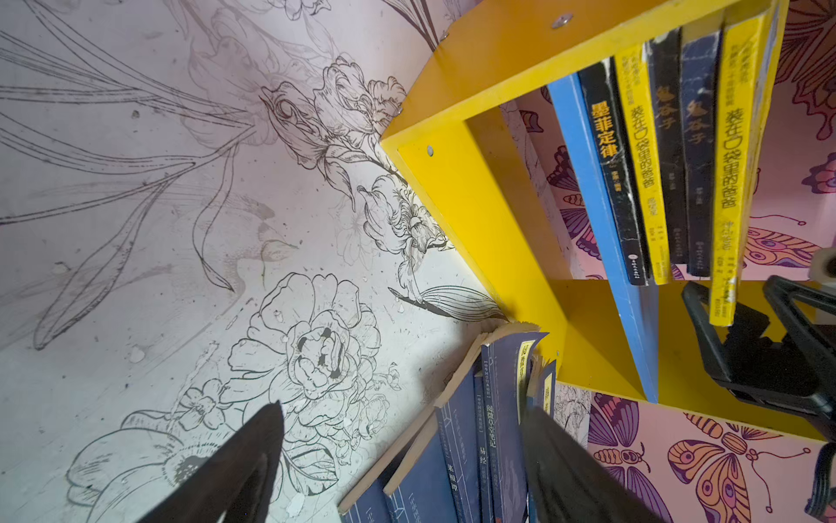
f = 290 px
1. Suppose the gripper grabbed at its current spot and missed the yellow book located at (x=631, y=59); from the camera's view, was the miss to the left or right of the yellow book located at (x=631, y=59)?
left
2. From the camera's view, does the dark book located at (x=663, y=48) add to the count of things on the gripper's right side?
yes
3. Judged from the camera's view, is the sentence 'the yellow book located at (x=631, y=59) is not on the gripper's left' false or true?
true
